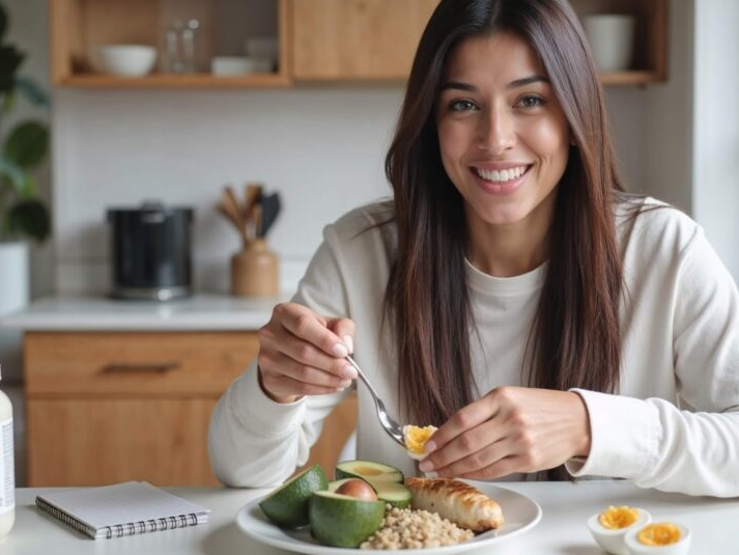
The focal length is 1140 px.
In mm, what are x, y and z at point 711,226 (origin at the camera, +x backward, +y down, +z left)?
(-3134, -140, -943)

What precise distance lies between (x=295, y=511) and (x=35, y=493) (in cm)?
38

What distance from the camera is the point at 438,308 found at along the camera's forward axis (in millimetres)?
1693

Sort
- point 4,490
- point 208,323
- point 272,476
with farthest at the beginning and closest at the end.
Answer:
point 208,323
point 272,476
point 4,490

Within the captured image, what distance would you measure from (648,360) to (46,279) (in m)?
6.65

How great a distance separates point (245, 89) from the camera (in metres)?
3.51

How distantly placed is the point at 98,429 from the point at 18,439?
201 cm

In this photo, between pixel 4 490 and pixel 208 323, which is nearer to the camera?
pixel 4 490

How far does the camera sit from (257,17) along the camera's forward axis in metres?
3.46

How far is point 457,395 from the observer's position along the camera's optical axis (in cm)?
166

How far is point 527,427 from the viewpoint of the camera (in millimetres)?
1230

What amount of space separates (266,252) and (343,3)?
749 millimetres

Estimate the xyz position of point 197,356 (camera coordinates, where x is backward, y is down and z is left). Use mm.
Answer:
(-2983, 205, 448)

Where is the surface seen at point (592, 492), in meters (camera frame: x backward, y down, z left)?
(-1.38, 0.26, -0.27)

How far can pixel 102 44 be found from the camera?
345cm

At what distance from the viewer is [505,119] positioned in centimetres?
159

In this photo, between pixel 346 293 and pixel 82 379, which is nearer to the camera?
pixel 346 293

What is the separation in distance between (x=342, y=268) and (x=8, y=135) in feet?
18.5

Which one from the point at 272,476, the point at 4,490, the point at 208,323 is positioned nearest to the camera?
the point at 4,490

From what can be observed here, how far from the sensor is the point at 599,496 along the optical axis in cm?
137

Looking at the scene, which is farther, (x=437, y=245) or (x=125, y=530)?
(x=437, y=245)

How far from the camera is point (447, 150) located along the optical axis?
1.64 m

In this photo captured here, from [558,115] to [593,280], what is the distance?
0.24 meters
